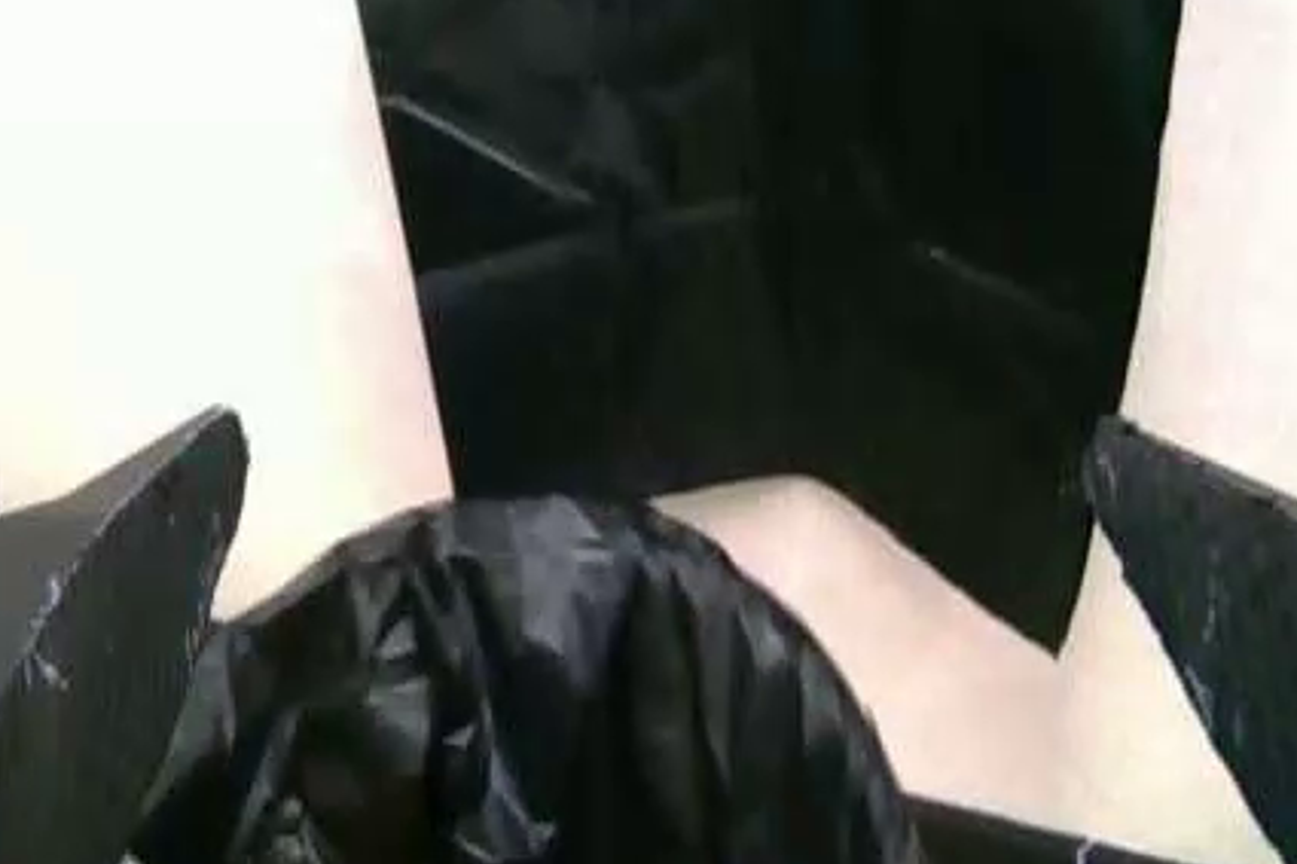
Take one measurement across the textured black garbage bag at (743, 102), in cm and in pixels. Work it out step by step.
True size ≈ 27.6 cm
Edges: (369, 45), (1156, 166)
Size in pixels = √((1156 − 369)² + (166 − 45)²) = 796 px
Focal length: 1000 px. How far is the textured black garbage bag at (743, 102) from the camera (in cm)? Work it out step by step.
Distance = focal length × true size / size in pixels = 1000 × 27.6 / 796 = 34.7 cm
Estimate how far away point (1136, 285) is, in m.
0.326
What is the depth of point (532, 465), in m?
0.476
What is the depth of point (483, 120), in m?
0.404
